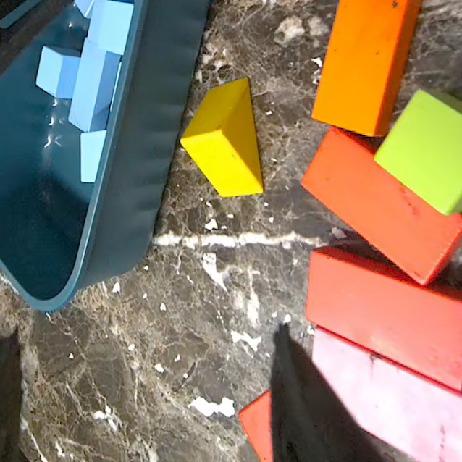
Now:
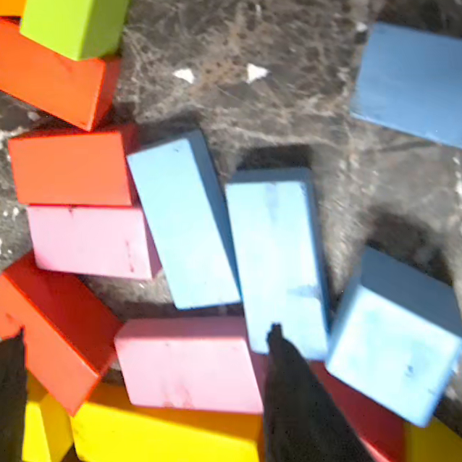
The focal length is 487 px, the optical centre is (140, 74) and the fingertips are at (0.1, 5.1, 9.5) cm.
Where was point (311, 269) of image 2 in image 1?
out of view
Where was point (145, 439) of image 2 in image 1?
out of view
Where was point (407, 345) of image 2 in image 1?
out of view
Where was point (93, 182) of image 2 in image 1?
[414, 343]
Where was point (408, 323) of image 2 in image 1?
out of view
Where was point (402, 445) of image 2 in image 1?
out of view
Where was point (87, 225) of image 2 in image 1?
[391, 384]
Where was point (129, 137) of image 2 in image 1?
out of view
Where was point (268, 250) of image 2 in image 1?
out of view
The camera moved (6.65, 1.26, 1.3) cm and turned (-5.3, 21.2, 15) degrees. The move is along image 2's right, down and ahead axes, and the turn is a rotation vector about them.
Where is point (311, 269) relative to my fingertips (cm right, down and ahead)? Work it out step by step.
Same point in image 1: out of view, so can't triangulate
Estimated depth ~ 16.7 cm
Right of the camera ~ 5.9 cm
Down from the camera ~ 6.2 cm
From the fingertips = (right, down, depth) - fingertips = (5.9, 6.2, 16.7) - (0.1, 5.1, 9.5) = (5.8, 1.1, 7.2) cm
Between the fingers? no
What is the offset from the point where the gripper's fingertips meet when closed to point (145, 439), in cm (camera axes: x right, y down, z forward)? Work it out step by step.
Same point in image 1: out of view, so can't triangulate
Estimated depth ~ 20.8 cm
Right of the camera ~ 0.2 cm
Down from the camera ~ 14.5 cm
From the fingertips = (right, down, depth) - fingertips = (0.2, 14.5, 20.8) - (0.1, 5.1, 9.5) = (0.1, 9.4, 11.3) cm
Between the fingers? no
